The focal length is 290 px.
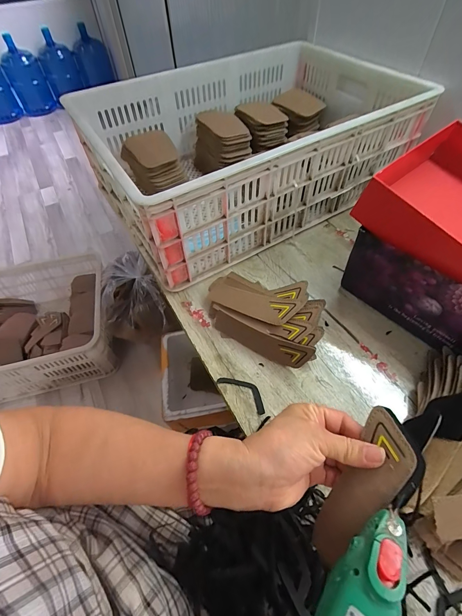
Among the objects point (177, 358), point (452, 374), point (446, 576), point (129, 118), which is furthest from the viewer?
point (177, 358)

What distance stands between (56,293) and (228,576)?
1.288 meters

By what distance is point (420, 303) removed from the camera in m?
0.407

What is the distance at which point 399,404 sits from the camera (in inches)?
15.34

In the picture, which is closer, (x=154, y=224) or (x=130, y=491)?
(x=130, y=491)

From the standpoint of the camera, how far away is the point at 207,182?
389 mm

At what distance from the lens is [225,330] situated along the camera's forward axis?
46.4cm

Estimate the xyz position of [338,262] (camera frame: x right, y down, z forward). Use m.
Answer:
(0.203, -0.086, 0.554)

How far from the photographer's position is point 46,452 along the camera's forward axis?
0.836 ft

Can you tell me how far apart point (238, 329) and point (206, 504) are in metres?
0.247

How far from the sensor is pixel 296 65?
2.585 feet

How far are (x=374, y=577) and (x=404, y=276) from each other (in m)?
0.339

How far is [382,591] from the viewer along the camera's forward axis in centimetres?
17.8

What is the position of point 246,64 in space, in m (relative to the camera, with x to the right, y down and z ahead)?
(0.038, -0.600, 0.725)

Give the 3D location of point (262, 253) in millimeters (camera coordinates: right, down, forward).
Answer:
(62, -106, 571)

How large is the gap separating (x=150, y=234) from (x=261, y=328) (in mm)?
212

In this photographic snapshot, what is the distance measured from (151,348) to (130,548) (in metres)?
0.705

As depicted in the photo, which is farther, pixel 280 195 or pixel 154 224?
pixel 280 195

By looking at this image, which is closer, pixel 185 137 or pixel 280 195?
pixel 280 195

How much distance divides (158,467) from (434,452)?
28.8 centimetres

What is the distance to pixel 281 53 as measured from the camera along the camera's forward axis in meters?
0.751

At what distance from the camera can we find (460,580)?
0.932 feet

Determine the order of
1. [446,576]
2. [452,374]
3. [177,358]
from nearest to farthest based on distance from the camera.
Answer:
[446,576] → [452,374] → [177,358]
